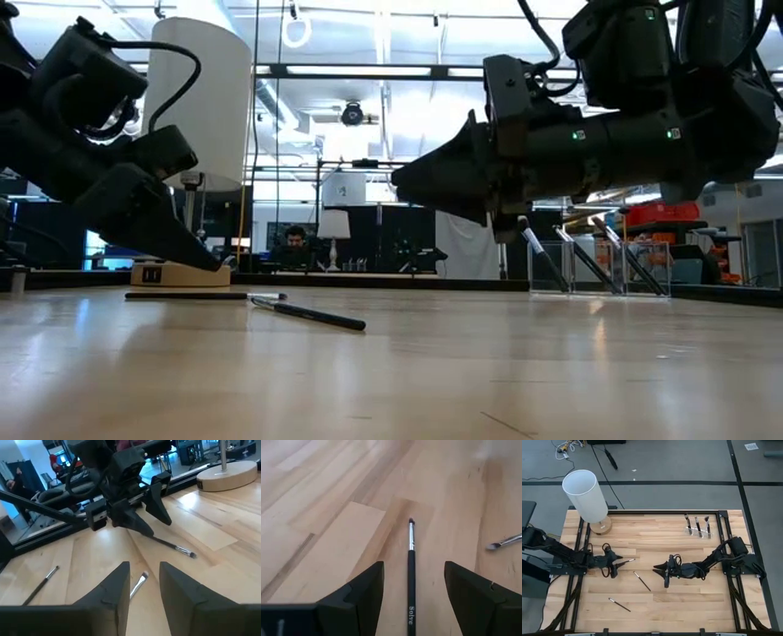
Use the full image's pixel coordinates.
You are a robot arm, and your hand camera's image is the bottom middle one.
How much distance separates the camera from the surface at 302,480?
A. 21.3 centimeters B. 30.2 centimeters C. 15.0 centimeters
A
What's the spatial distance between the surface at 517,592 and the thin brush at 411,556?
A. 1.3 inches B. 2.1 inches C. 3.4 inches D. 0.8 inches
C
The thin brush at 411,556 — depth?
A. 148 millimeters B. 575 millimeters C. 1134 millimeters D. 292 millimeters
A
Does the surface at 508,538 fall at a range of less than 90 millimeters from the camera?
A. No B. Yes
A
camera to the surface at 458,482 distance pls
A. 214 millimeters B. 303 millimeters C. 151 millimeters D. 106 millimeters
A
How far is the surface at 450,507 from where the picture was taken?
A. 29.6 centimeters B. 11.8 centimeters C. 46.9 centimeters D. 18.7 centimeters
D
